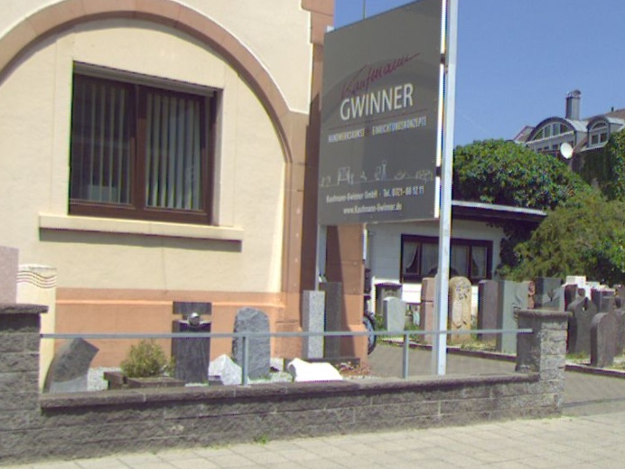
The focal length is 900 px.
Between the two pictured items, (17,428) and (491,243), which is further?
(491,243)

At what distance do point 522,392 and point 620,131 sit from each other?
1656 inches

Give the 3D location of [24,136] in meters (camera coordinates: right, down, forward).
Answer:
(-2.89, -0.94, 9.26)

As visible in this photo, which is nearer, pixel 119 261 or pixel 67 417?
pixel 67 417

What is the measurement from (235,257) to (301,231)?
0.94m

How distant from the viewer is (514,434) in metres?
8.07

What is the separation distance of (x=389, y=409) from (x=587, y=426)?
7.03 feet

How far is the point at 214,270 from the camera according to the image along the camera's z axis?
1048 cm

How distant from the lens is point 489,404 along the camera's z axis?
8.63m

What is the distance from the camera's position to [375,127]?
32.3 ft

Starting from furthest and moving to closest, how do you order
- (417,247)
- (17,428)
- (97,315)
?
(417,247) → (97,315) → (17,428)

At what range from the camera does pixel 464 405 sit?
846 centimetres

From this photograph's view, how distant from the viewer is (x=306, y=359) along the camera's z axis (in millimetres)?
9517

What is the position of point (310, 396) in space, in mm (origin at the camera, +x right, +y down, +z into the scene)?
(-16, 1304, 7429)

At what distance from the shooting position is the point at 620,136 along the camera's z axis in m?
47.8

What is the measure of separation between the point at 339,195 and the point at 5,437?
5.25 m

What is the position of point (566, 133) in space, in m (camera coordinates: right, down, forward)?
(15.21, -5.77, 53.32)

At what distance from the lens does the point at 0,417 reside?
6.00 m

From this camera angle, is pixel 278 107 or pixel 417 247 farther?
pixel 417 247

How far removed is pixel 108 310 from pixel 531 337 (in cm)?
449

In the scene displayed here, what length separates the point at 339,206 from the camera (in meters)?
10.4

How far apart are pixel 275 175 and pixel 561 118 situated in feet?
152

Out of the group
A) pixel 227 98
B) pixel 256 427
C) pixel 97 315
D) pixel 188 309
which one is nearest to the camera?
pixel 256 427
